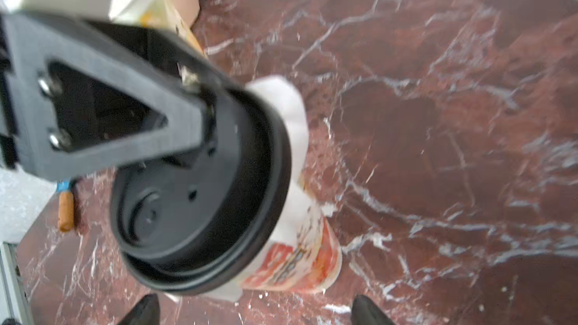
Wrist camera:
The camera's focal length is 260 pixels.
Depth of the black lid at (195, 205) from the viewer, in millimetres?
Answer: 94 mm.
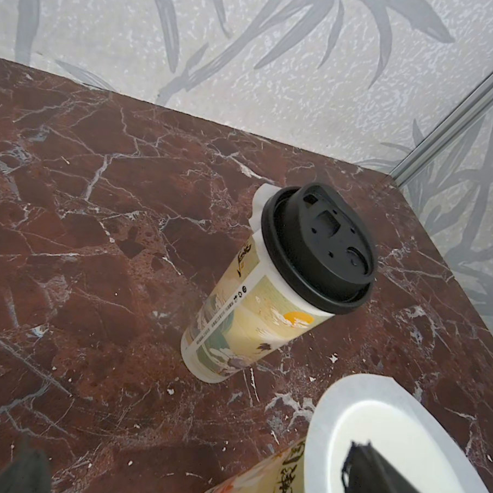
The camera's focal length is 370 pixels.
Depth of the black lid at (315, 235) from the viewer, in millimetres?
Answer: 226 mm.
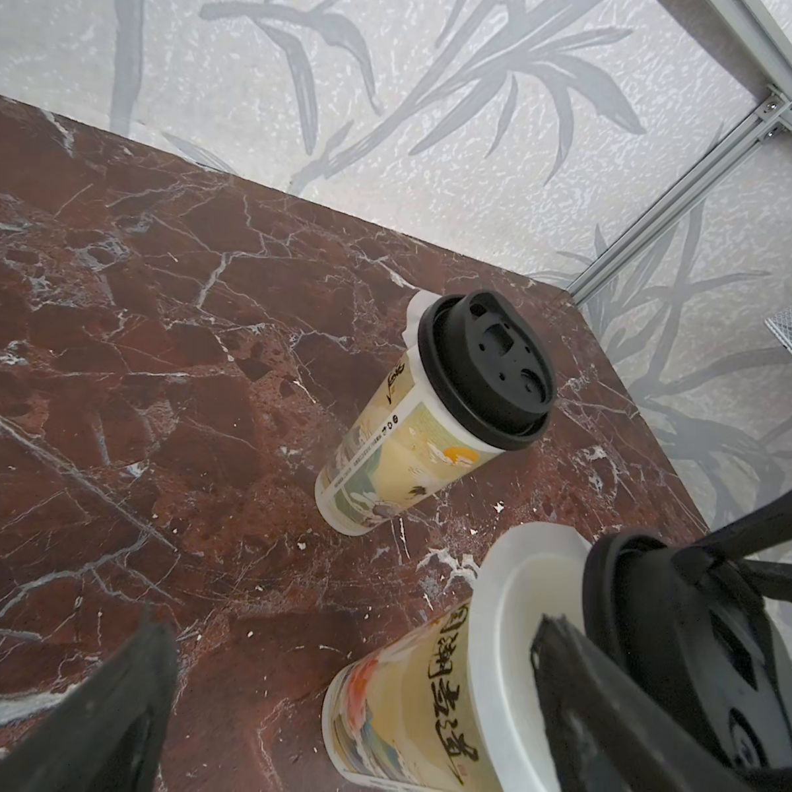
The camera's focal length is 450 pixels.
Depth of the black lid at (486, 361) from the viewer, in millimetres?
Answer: 221 mm.
